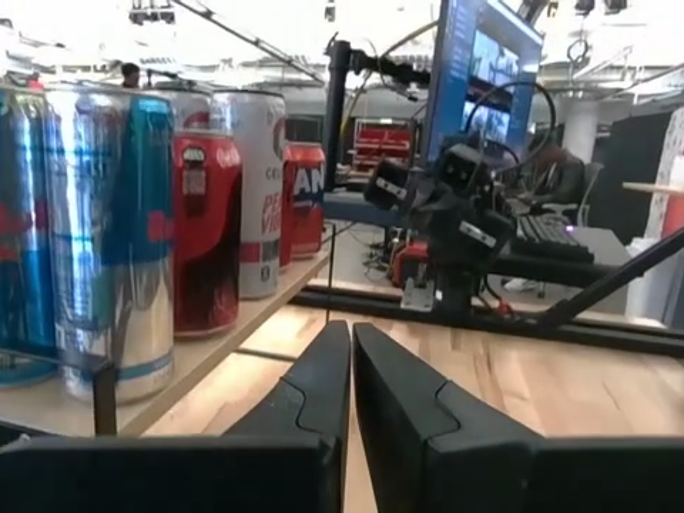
depth of the spot at pixel (x=237, y=96)
In cm, please.
Roughly 32.2 centimetres.
So how far is the spot at pixel (x=52, y=193) from the spot at pixel (x=590, y=311), in cm?
Roughly 85.2 centimetres.
Looking at this photo, would you say the spot at pixel (x=284, y=47) is nearer to the camera than the spot at pixel (x=146, y=123)?
No.
is the spot at pixel (x=559, y=361) behind the spot at pixel (x=590, y=311) depth-wise
No.
Now find how far the spot at pixel (x=19, y=411) is from the spot at pixel (x=146, y=123). In cm, please.
Roughly 13.7 centimetres.
What's the z-distance of the spot at pixel (x=19, y=411) from the camera, in cm?
Roughly 19.1 centimetres.
